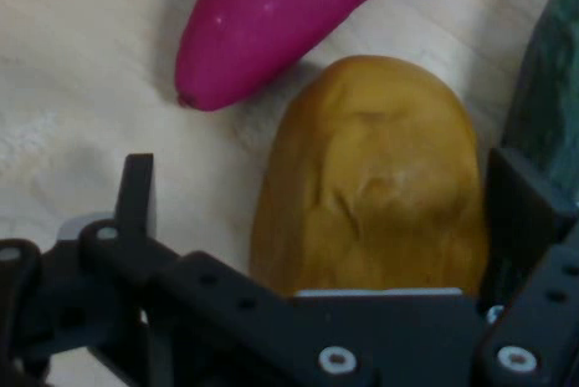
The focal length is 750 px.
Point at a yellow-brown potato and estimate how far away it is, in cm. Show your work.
Location: (372, 203)
Endpoints: (267, 175), (479, 174)
Apparent span = √((479 − 267)² + (175 − 174)²) = 212 px
Physical span ≈ 5.4 cm
Distance = focal length × physical span ÷ apparent span = 750 × 5.4 ÷ 212 = 19.1 cm
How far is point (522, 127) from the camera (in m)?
0.221
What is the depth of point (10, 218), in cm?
21.3
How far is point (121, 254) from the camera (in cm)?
13.0
